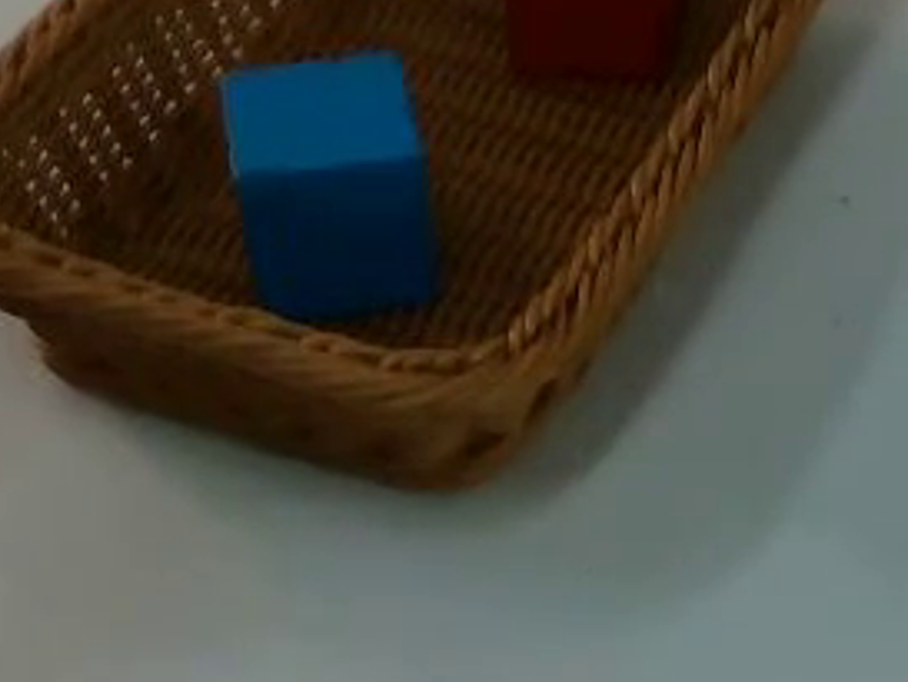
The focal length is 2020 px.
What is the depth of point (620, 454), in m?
0.540
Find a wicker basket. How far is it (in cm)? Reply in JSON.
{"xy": [64, 187], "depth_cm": 57.4}
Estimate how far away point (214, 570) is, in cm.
51.8
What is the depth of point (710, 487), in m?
0.530
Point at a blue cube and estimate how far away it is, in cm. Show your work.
Pixel: (330, 158)
Edges: (315, 64), (348, 314)
Size in the image = sqrt((348 - 315)^2 + (314 - 64)^2) = 252 px
Actual size: about 6.8 cm
Distance = focal length * actual size / size in the image = 2020 * 6.8 / 252 = 54.5 cm
